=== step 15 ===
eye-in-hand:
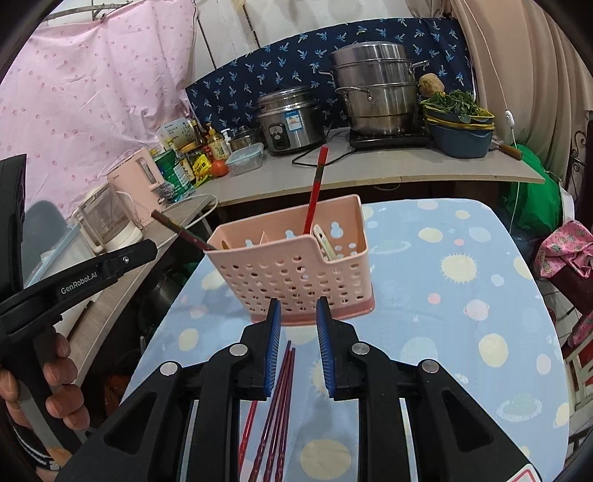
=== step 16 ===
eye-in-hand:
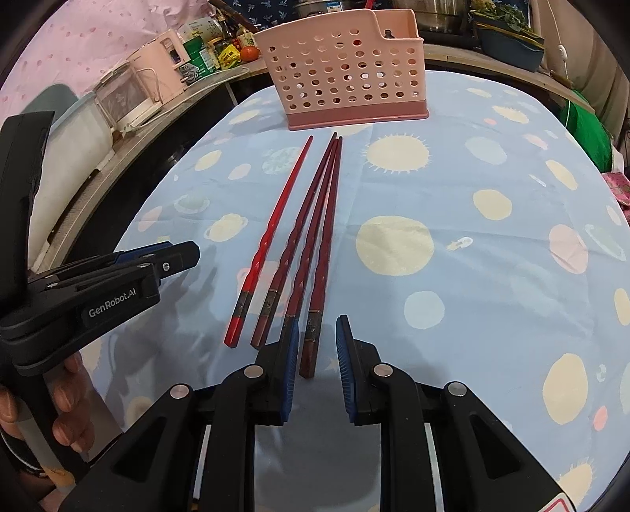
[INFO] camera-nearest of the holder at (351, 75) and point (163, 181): the holder at (351, 75)
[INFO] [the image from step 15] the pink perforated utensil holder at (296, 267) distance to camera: 0.246 meters
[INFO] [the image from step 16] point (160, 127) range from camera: 0.366 meters
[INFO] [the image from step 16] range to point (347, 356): 0.090 meters
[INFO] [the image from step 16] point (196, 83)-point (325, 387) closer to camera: point (325, 387)
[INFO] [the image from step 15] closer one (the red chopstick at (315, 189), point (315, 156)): the red chopstick at (315, 189)
